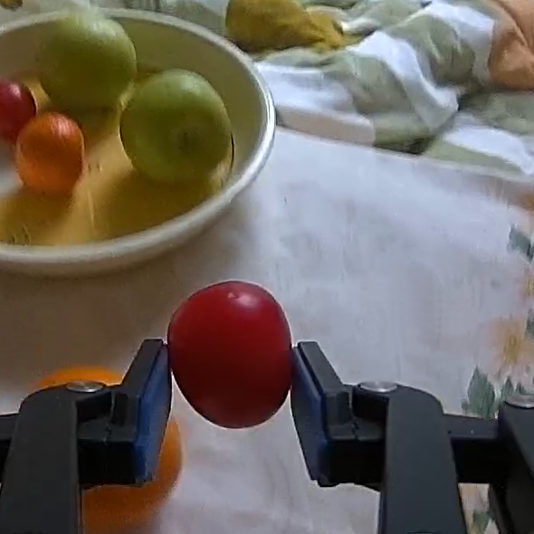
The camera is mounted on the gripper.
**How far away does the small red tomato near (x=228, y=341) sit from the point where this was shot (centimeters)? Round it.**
The small red tomato near (x=228, y=341) sits about 13 centimeters away.

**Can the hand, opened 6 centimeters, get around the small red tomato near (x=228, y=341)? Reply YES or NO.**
YES

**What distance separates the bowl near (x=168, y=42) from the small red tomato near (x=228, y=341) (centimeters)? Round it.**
roughly 29 centimeters

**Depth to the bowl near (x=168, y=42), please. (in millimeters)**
I'd say 390 millimeters.

